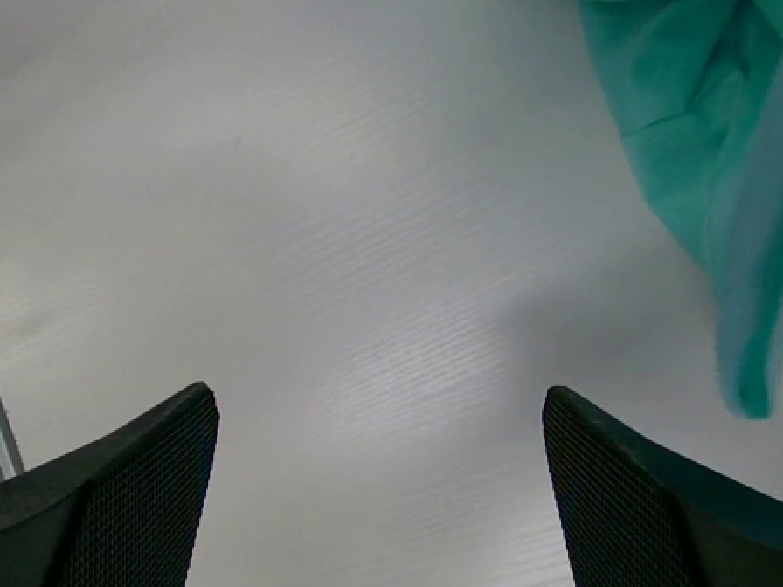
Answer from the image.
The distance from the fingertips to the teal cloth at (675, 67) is 23.1 cm.
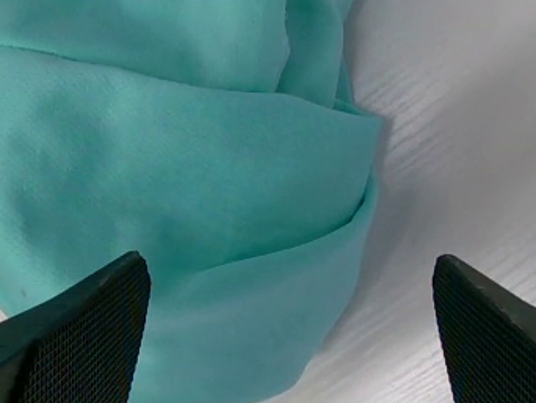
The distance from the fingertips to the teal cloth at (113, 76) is 8.1 cm.
